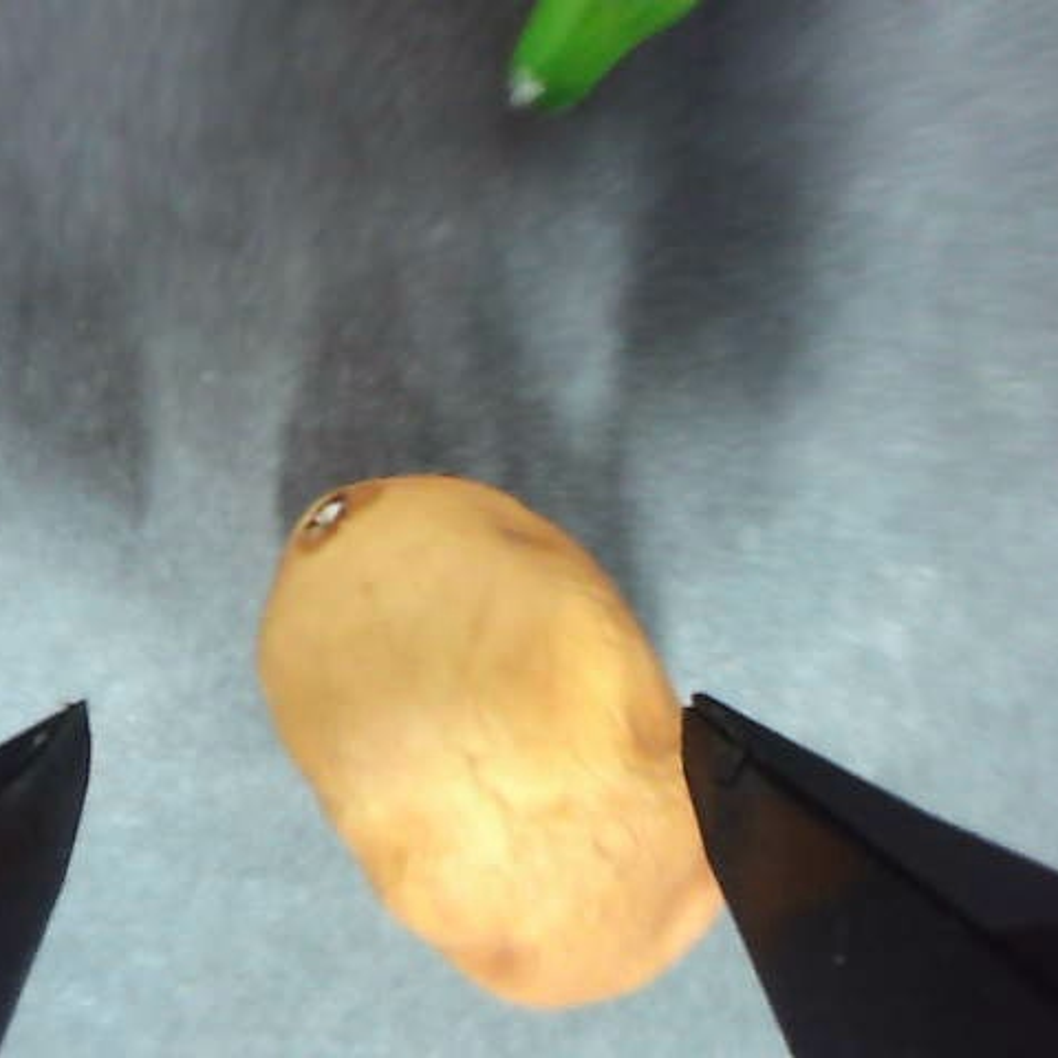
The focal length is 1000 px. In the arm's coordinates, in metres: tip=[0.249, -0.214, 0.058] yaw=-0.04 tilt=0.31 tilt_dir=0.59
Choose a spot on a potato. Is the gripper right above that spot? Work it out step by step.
Potato: at (472, 704)
Where the gripper would land: (388, 732)
Error right in the image: about 0.010 m
Error up in the image: about 0.004 m
Image right, in the arm's axes = (cos(yaw), sin(yaw)) = (cos(-0.04), sin(-0.04)) = (0.999, -0.040)
Image up, in the arm's axes = (-sin(yaw), cos(yaw)) = (0.040, 0.999)
Move = error right * image right + error up * image up = 0.010 * (0.999, -0.040) + 0.004 * (0.040, 0.999) = (0.010, 0.004) m
Goal = tip + move = (0.249, -0.214) + (0.010, 0.004) = (0.259, -0.210) m
Length of the move = sqrt(0.010^2 + 0.004^2) = 0.011 m
Lined up (within 0.02 m)? 0.011 < 0.02, so yes
